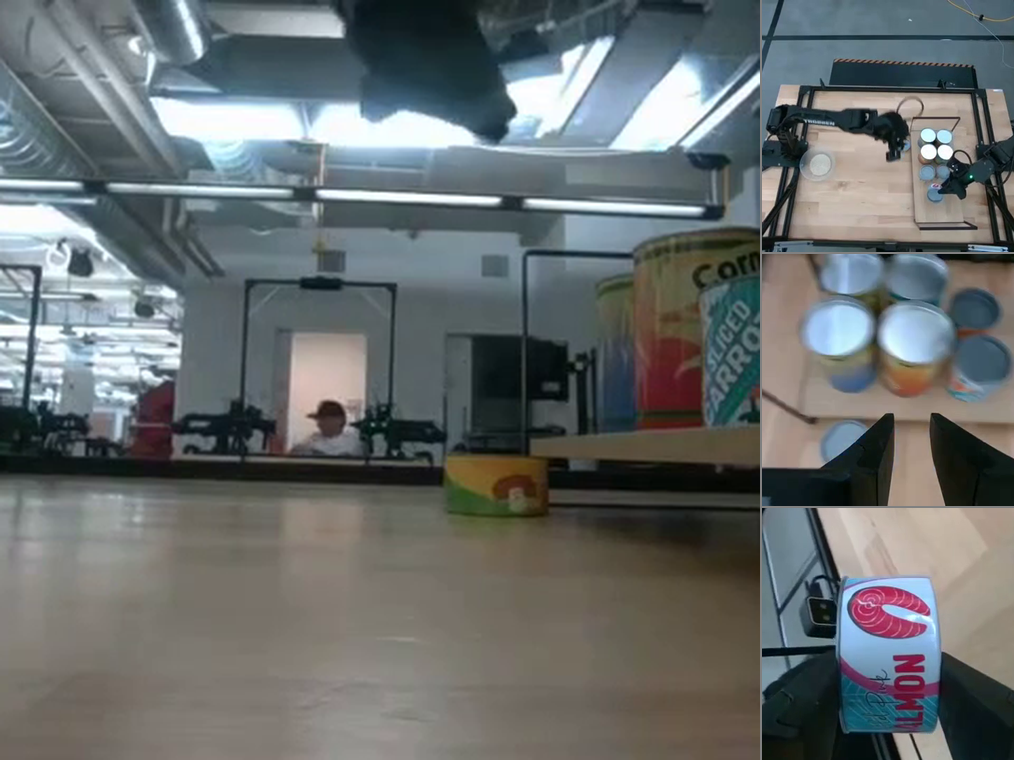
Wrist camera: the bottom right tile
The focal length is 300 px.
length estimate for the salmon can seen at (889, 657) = 53 millimetres
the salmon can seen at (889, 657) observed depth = 92 millimetres
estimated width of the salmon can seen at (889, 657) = 32 millimetres
